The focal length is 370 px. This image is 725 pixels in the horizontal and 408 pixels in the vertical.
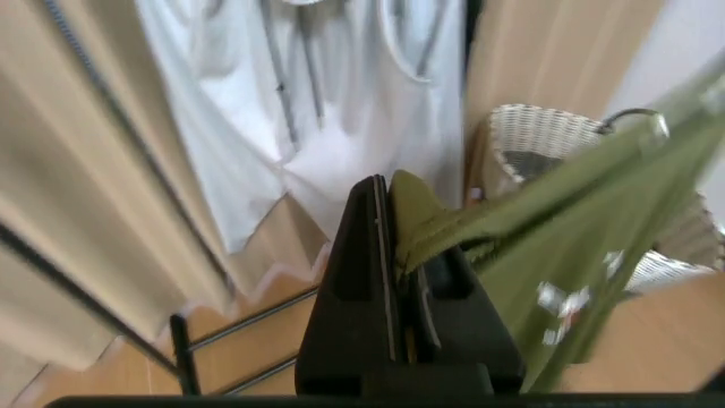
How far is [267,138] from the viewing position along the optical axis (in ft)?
2.008

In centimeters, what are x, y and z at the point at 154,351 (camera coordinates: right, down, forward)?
(-46.3, 34.0, 83.0)

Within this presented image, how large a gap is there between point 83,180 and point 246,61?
1.502ft

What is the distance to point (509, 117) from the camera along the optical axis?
39.16 inches

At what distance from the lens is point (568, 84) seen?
111.5 cm

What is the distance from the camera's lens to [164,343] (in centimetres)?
106.3

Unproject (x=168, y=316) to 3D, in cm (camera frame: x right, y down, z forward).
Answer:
(-56.3, 33.9, 108.3)

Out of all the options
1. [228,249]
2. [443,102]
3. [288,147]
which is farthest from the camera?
[228,249]

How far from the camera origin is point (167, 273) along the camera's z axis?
101.6 cm

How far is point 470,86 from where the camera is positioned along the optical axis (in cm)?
90.3

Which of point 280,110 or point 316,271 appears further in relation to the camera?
point 316,271

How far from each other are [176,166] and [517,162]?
2.942 feet

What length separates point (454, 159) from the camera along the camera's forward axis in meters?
0.548

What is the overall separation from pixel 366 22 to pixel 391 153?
18.7cm

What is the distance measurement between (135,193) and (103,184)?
0.072 metres

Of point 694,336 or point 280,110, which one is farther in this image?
point 694,336

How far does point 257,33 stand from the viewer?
48.4cm

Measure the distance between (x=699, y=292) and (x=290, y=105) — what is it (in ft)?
4.304

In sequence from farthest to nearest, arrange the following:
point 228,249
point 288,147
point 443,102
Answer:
point 228,249
point 288,147
point 443,102

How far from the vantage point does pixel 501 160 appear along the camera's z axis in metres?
0.826

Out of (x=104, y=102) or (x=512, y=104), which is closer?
(x=104, y=102)

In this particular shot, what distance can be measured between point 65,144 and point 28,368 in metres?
0.724

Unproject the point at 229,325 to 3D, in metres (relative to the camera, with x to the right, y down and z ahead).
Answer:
(-0.384, 0.368, 1.091)
